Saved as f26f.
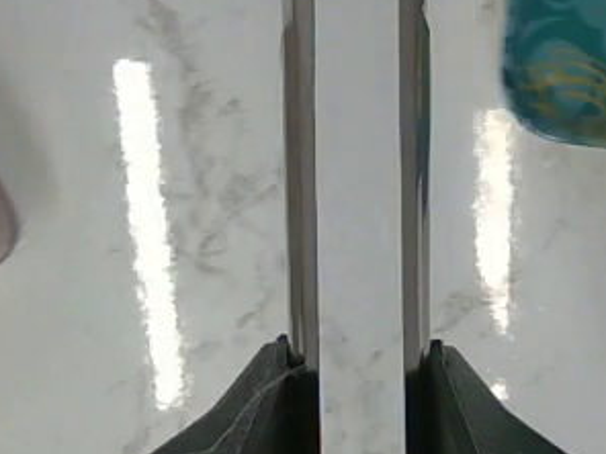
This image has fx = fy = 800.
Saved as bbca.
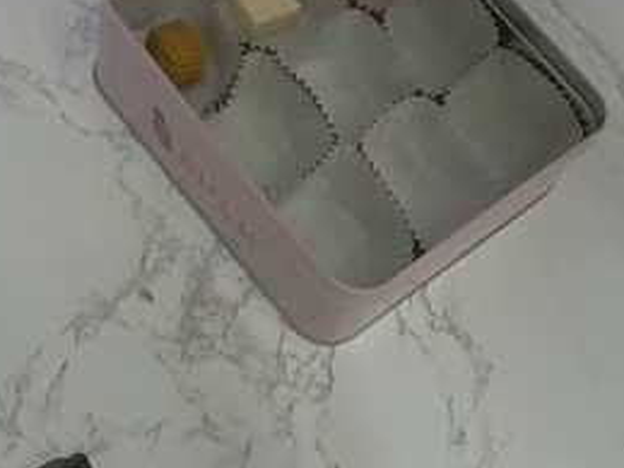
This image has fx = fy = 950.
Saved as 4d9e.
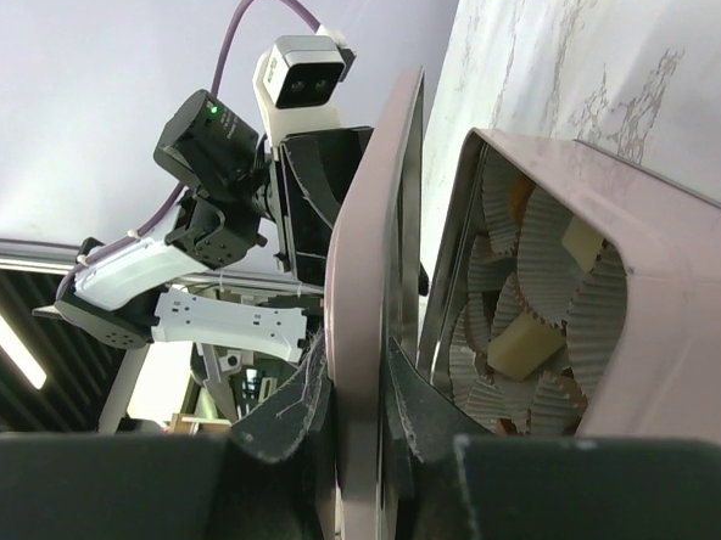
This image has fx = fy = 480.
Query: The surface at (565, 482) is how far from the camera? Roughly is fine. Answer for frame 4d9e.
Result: 3 centimetres
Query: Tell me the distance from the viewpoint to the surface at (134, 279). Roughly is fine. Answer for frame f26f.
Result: 31 centimetres
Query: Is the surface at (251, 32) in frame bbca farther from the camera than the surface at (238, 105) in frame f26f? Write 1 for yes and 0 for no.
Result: 1
